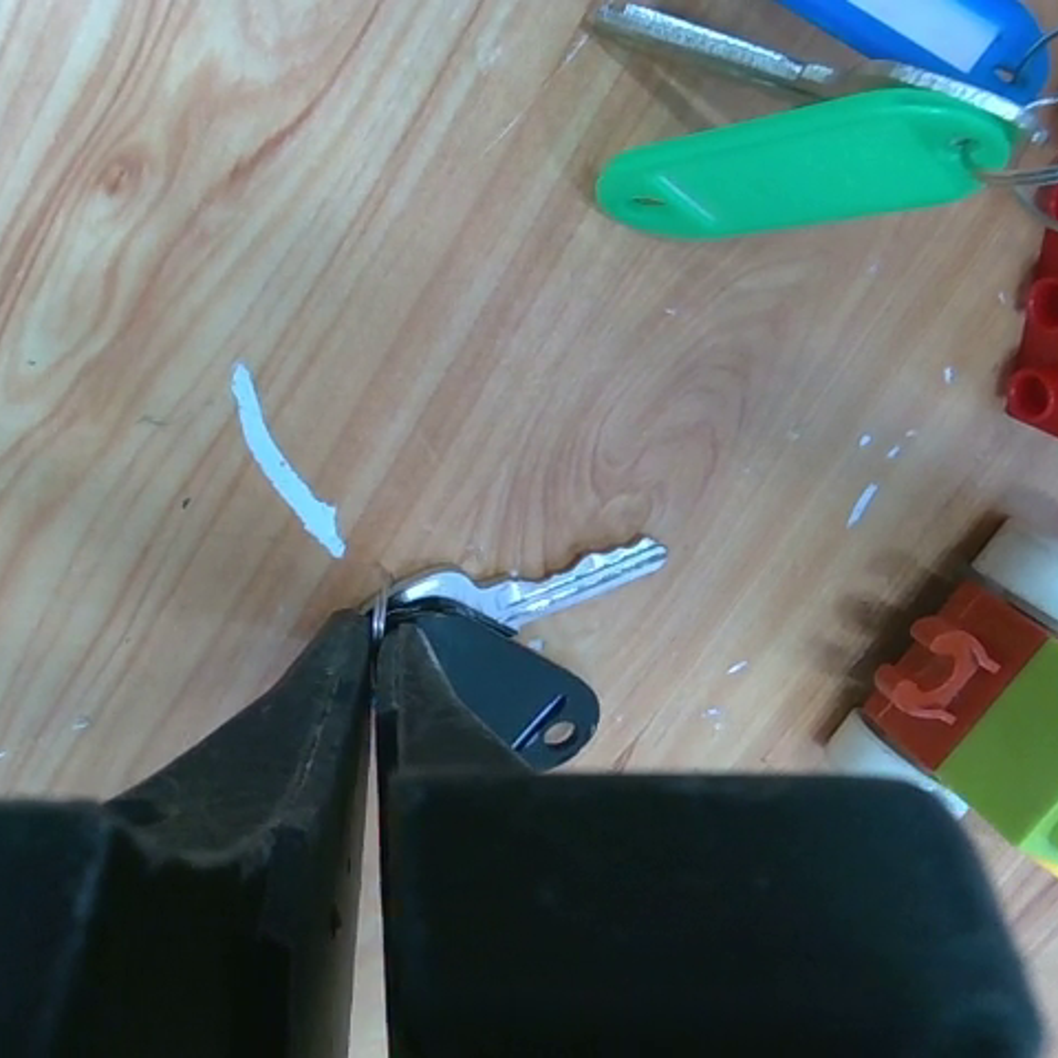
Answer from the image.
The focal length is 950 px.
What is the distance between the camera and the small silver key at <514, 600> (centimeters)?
Estimated at 15.9cm.
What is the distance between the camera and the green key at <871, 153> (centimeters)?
Estimated at 10.2cm.
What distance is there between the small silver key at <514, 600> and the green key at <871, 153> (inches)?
Looks like 3.3in.
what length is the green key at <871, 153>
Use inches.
It comes to about 1.9in.
